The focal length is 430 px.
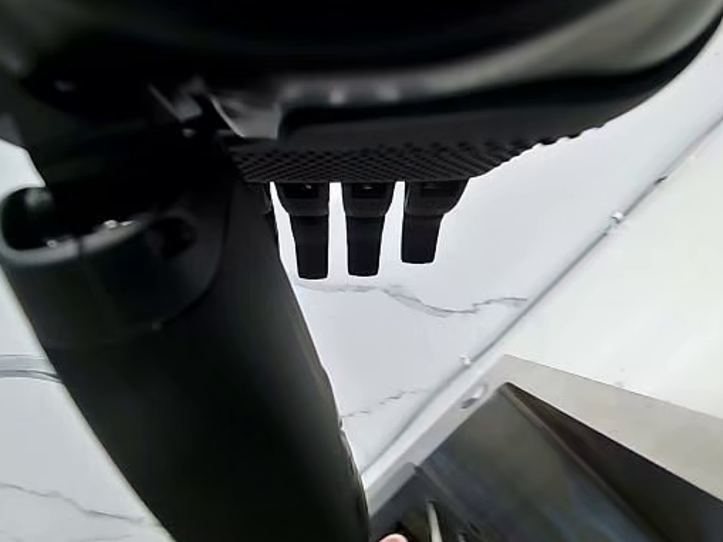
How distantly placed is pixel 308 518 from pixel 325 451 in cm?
1.2

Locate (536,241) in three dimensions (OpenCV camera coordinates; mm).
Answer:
(191, -31, 486)

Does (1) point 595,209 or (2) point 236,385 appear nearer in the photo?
(2) point 236,385

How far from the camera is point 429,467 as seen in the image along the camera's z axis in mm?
306

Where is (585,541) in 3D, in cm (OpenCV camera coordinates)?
(12.0, 14.6, 22.7)

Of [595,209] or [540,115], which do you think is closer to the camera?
[540,115]

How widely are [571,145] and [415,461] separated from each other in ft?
1.244

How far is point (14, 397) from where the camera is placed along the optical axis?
20.09 inches

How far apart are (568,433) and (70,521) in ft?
1.934

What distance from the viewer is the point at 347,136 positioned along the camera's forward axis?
64 mm

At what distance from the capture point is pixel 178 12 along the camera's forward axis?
0.044 meters

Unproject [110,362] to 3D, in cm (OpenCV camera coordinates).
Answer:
(-3.1, 1.1, 5.2)

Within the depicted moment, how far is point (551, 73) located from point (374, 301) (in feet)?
1.487

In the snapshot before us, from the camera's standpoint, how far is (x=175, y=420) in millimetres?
57

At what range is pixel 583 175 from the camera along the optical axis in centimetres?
48.6

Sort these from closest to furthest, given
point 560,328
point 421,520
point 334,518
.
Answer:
point 334,518 → point 421,520 → point 560,328

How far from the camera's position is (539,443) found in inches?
10.47

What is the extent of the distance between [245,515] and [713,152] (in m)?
0.528

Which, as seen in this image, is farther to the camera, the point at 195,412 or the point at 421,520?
the point at 421,520

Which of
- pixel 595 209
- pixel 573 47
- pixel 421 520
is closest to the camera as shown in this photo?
pixel 573 47

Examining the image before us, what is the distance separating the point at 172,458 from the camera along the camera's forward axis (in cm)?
5.9

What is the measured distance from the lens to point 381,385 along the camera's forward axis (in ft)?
1.614

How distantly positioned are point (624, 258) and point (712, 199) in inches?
3.06
